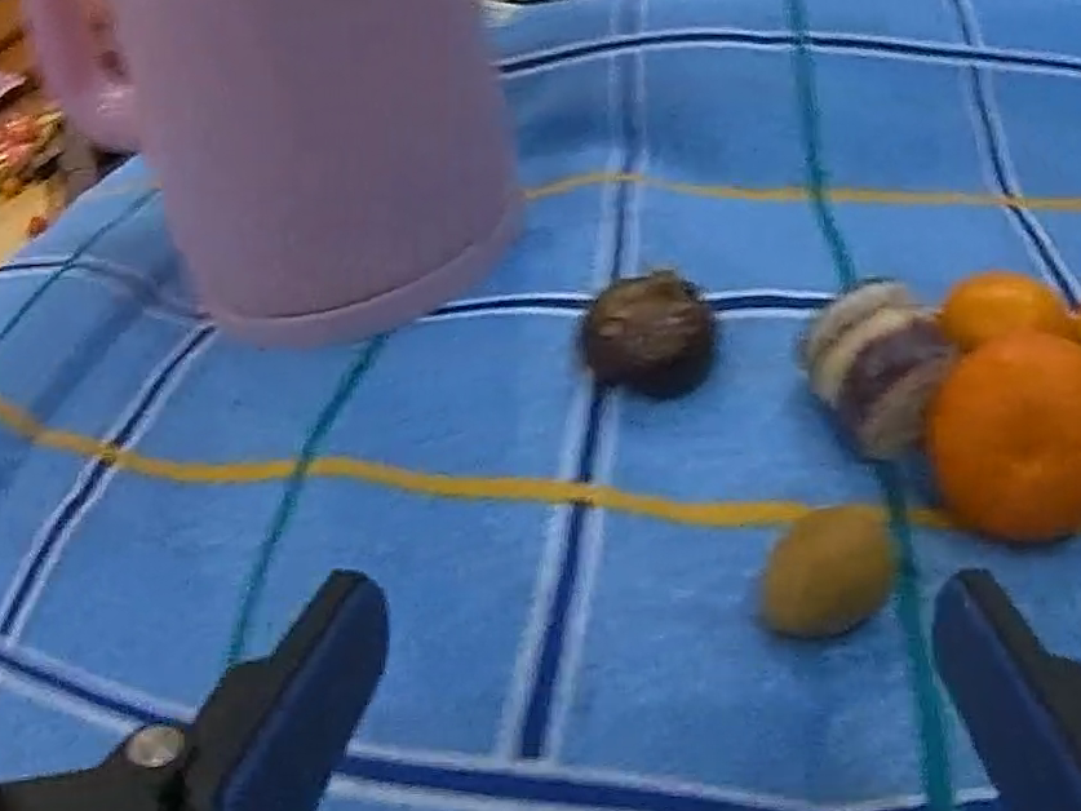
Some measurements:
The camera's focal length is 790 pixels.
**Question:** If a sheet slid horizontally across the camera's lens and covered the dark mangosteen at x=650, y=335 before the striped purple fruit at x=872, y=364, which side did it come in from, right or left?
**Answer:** left

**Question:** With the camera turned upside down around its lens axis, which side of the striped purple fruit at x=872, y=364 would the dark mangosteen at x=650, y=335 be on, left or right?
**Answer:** right

